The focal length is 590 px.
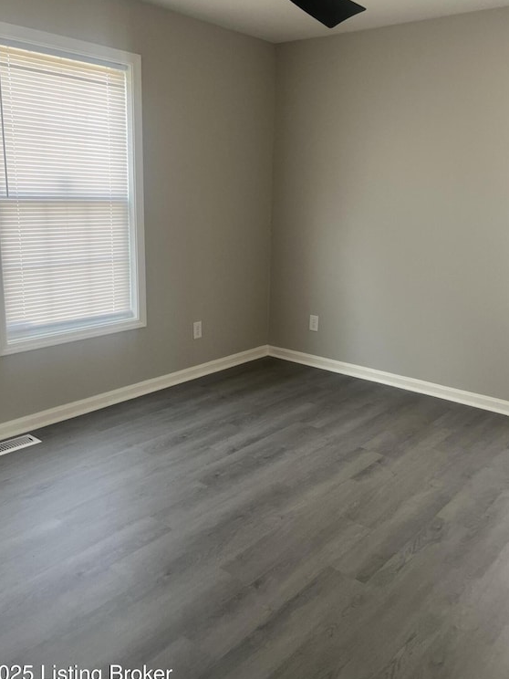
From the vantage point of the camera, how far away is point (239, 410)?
3.72 meters

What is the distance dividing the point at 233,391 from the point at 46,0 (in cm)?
255

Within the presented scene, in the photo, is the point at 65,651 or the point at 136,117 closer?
the point at 65,651

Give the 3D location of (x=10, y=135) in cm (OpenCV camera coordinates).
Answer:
(-125, -105, 299)

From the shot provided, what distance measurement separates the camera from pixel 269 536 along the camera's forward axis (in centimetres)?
239

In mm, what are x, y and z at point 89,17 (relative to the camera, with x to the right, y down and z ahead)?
(-916, -1790, 3220)

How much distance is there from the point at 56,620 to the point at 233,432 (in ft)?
5.24

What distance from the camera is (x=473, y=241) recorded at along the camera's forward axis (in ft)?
12.2

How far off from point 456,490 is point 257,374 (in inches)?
77.1

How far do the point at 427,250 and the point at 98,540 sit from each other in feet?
9.06

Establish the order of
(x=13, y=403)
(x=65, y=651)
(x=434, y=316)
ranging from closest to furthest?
1. (x=65, y=651)
2. (x=13, y=403)
3. (x=434, y=316)

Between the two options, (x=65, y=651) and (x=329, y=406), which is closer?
(x=65, y=651)

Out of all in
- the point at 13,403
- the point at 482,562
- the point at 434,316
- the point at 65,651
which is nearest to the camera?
the point at 65,651

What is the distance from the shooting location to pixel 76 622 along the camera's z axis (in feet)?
6.26

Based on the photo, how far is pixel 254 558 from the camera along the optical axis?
7.38 ft

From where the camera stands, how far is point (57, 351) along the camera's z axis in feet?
11.2

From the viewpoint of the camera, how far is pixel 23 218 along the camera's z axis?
312 centimetres

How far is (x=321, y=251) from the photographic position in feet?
14.7

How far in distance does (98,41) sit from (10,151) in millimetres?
850

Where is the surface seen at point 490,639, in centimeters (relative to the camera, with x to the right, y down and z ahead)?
(74, 94, 188)

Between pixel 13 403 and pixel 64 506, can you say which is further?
pixel 13 403

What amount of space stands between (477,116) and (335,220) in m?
1.21

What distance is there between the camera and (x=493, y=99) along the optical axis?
3.49 m
